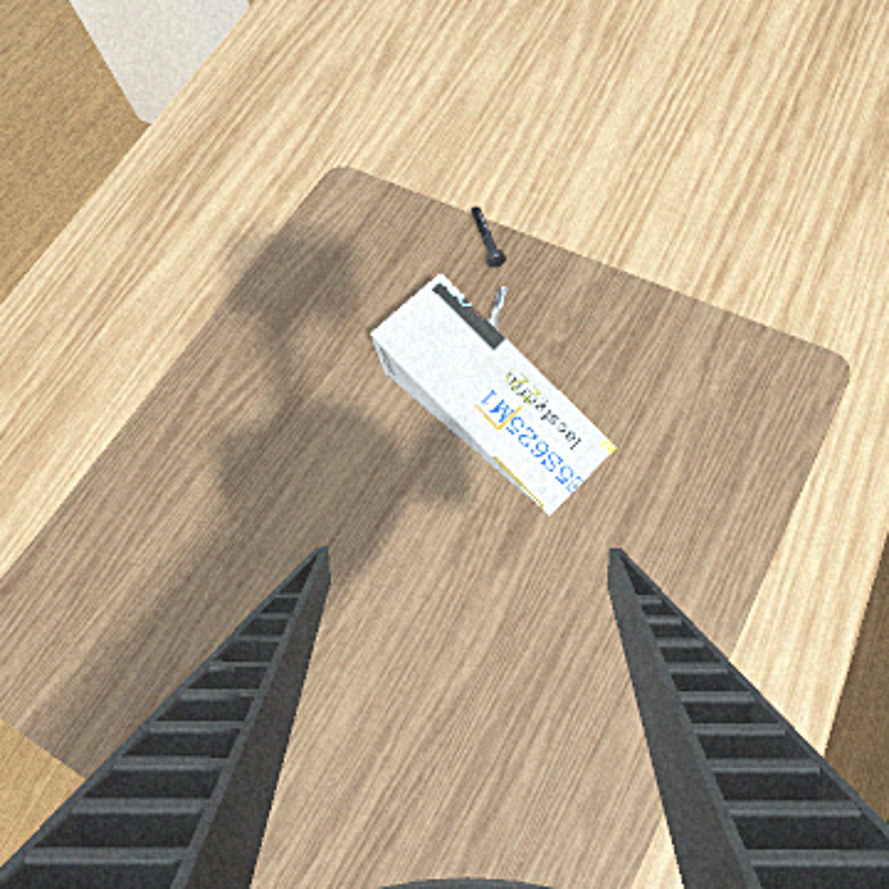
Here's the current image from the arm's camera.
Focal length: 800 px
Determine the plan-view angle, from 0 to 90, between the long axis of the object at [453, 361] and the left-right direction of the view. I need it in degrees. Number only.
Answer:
46
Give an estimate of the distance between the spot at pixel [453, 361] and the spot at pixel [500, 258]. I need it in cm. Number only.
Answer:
8
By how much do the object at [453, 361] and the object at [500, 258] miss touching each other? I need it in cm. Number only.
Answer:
4
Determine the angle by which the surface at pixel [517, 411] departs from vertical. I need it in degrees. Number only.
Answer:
73
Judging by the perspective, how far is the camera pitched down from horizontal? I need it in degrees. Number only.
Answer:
64
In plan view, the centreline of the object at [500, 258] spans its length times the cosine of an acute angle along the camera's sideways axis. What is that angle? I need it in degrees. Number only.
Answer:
74
